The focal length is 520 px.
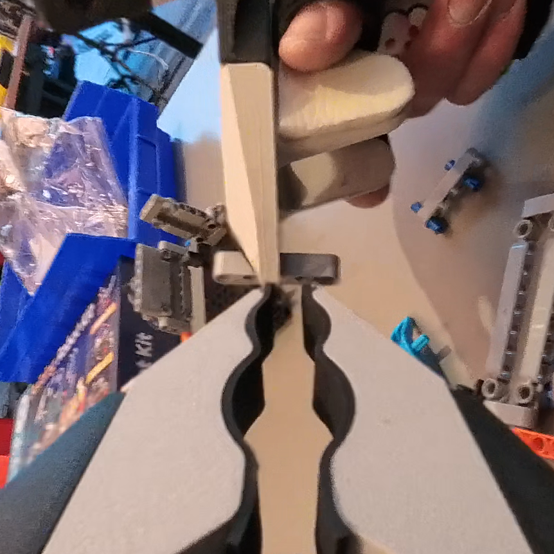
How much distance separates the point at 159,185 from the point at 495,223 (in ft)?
1.173

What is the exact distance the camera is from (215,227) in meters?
0.371

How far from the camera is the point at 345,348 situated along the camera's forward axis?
104 millimetres

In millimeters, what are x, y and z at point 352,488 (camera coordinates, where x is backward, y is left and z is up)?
(-72, -11, -31)

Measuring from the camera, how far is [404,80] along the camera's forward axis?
16.7 cm

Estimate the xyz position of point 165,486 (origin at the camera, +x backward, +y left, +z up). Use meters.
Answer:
(-0.073, 0.016, -0.031)

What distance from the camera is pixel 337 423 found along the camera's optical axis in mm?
98

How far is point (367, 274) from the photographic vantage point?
283 mm

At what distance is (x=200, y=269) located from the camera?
0.418 metres

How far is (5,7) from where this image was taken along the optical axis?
2.843 meters

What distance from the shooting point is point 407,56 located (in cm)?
19.6

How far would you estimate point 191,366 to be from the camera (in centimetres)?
10.0

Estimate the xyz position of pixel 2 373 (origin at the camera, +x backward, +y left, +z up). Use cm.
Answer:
(-58.3, 31.1, -11.3)
